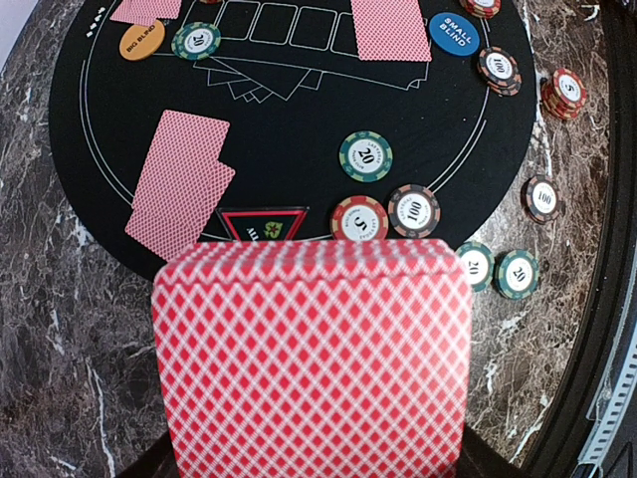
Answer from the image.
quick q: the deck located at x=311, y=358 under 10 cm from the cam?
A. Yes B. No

A

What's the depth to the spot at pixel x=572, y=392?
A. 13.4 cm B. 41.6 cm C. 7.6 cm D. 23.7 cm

D

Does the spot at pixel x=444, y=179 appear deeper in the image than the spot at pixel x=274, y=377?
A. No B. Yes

B

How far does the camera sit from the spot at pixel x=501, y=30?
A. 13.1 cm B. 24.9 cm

B

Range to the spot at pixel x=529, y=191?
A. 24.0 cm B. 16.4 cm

A

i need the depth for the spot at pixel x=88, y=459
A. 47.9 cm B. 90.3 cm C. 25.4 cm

C

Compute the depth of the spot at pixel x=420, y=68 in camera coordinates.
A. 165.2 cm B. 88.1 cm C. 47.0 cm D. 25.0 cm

D

